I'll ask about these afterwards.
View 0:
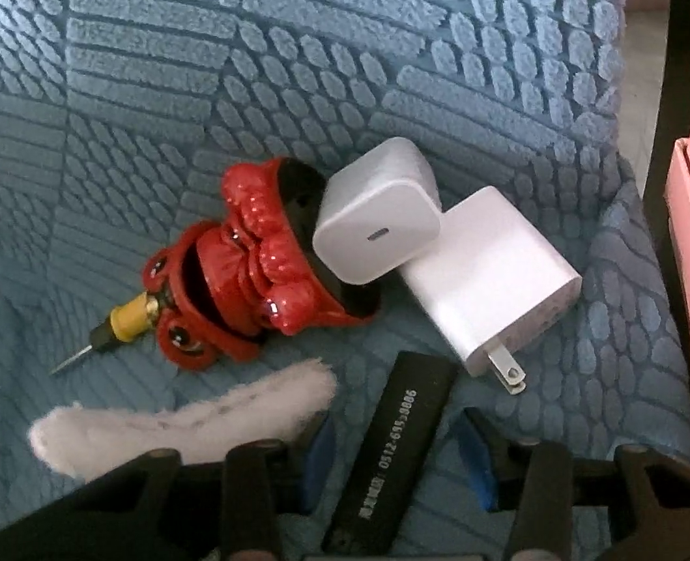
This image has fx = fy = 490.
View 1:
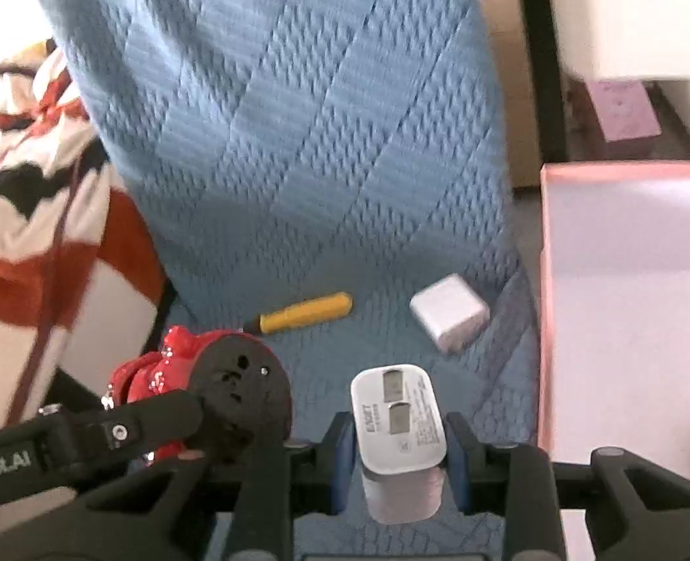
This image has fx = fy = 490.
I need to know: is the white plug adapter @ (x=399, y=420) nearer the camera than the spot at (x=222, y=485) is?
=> No
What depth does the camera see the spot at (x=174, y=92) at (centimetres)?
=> 33.1 cm
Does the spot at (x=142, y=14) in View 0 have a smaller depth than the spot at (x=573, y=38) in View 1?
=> Yes
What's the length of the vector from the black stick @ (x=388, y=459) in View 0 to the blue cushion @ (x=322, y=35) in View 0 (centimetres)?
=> 12.9 cm
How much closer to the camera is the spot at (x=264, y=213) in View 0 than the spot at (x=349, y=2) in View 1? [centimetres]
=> 11.2 cm
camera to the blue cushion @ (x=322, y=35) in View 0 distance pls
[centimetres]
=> 11.6 cm
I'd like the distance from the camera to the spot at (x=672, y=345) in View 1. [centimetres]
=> 30.4 cm
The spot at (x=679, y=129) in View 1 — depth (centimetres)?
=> 85.8 cm
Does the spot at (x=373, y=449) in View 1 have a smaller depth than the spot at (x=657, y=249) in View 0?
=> Yes
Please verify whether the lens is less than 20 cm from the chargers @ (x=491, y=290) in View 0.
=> Yes
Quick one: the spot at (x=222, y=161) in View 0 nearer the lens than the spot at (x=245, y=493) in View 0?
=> No
